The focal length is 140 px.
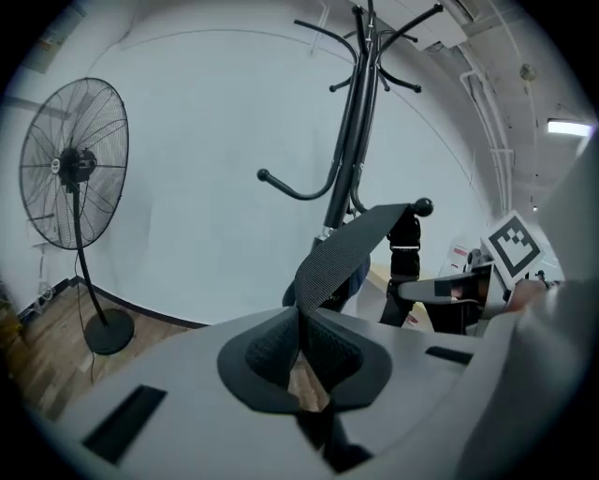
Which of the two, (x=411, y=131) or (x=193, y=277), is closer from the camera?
(x=193, y=277)

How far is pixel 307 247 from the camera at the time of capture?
0.876 metres

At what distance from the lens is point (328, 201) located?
2.733ft

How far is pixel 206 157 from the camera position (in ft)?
1.955

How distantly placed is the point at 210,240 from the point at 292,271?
524 mm

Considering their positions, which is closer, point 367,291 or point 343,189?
point 343,189

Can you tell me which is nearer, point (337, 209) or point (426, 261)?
point (337, 209)

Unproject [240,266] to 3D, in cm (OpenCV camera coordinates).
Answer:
(-35.6, 16.4, 79.0)

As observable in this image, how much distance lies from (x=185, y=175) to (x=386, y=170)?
50.74 inches

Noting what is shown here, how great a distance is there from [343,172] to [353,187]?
0.029m

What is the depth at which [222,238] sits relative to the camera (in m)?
0.721

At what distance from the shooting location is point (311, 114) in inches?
26.28

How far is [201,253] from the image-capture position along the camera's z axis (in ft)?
2.327

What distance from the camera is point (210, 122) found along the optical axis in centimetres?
55.0

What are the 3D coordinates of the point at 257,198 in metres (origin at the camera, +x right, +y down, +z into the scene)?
(-0.226, -0.215, 0.719)

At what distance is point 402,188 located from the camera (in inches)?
39.30

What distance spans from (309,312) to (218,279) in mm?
865

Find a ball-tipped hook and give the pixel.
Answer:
(423, 205)
